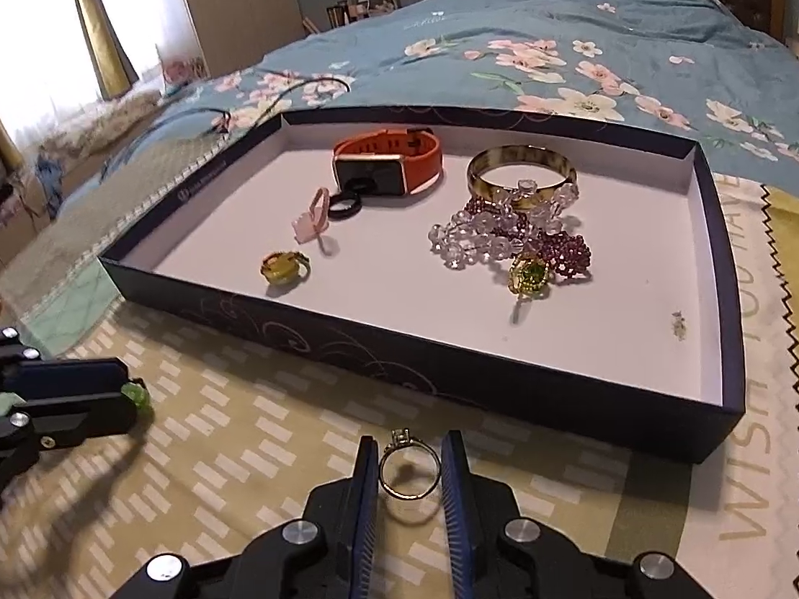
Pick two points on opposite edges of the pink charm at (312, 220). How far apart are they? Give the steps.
Physical size ≈ 2.9 cm
Opposite edges: (297, 242), (329, 199)
Apparent size = √((329 - 297)² + (242 - 199)²) = 54 px
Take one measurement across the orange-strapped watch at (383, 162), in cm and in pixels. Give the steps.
Physical size ≈ 6.1 cm
Opposite edges: (333, 162), (442, 162)
Apparent size = 442 - 333 = 109 px
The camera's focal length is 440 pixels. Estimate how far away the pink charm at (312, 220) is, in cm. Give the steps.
Distance from the camera = focal length · physical size / apparent size = 440 · 2.9 / 54 = 23.6 cm
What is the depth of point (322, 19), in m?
2.239
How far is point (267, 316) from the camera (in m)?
0.157
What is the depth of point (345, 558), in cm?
7.6
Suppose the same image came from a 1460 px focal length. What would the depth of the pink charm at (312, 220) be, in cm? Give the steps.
Distance from the camera = focal length · physical size / apparent size = 1460 · 2.9 / 54 = 78.4 cm
